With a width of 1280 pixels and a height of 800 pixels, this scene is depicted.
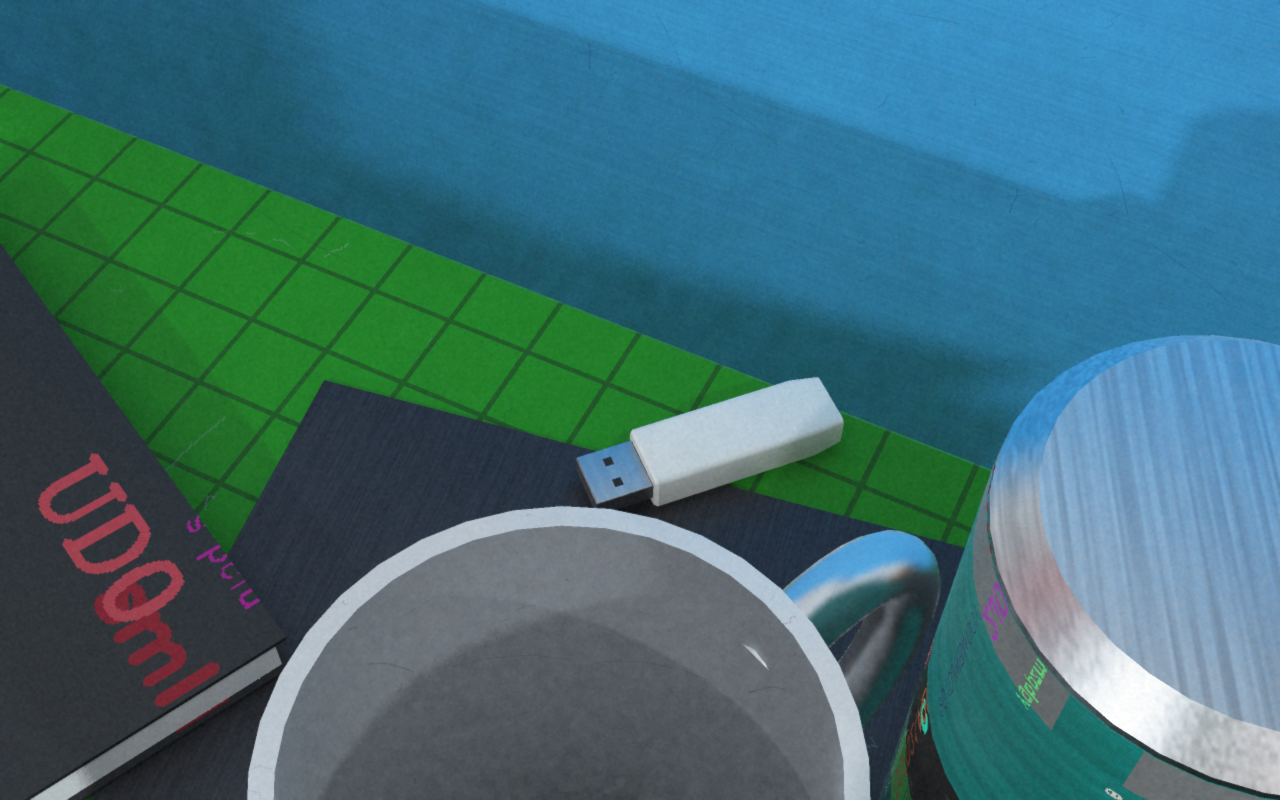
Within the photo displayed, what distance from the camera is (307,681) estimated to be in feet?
0.610

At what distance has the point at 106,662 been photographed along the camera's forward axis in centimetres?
27.2

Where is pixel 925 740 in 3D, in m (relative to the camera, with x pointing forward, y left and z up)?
(0.182, -0.034, -0.040)

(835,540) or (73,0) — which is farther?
(73,0)

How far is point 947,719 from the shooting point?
0.172m

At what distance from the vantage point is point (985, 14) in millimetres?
455

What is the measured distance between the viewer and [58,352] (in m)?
0.315

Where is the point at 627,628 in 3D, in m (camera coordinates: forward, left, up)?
(0.218, 0.002, -0.032)

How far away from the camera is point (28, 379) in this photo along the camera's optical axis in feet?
1.018

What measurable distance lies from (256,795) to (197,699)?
0.341 ft

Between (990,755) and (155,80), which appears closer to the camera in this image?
(990,755)

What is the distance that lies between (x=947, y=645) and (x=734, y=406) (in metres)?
0.144

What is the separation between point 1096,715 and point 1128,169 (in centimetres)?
36.3

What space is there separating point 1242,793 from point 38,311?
0.864 ft

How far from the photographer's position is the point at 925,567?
218mm

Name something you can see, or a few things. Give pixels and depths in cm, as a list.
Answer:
- USB stick (713, 446): 30.5 cm

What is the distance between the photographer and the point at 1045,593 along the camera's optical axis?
0.144m

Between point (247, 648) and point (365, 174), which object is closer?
point (247, 648)
